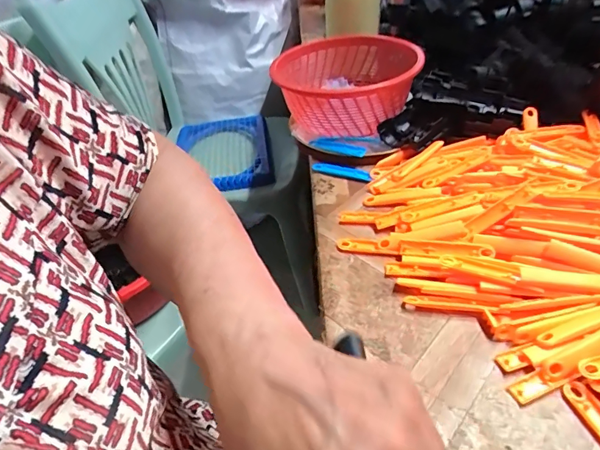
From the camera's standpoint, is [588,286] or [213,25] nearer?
[588,286]

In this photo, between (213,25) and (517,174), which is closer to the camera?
(517,174)

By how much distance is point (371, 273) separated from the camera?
0.377 m

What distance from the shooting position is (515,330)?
310mm

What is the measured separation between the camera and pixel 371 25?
23.75 inches

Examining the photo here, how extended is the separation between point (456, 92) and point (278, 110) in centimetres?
78.9

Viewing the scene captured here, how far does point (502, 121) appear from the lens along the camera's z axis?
1.565 feet

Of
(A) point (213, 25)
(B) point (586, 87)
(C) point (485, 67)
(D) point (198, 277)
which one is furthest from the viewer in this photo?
(A) point (213, 25)

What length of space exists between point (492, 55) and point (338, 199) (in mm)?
279

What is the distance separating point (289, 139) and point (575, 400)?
1101 millimetres

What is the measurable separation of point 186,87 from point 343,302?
1.041 m

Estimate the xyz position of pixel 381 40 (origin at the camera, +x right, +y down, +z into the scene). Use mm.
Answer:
(108, -245, 574)

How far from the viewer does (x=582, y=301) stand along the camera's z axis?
0.313 m

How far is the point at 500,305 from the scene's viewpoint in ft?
1.073

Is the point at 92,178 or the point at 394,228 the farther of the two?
the point at 394,228

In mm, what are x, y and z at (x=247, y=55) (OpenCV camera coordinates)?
(-145, -466, 1188)

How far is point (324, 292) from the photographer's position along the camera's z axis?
1.190 feet

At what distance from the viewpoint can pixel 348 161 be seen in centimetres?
49.2

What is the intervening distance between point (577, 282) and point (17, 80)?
1.256ft

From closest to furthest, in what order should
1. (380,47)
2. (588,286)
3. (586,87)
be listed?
(588,286)
(586,87)
(380,47)

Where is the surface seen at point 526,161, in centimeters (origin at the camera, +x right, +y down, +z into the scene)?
(22.0, -6.1, 41.9)

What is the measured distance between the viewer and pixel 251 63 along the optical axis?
1.201m

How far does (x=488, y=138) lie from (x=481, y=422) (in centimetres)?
30.8
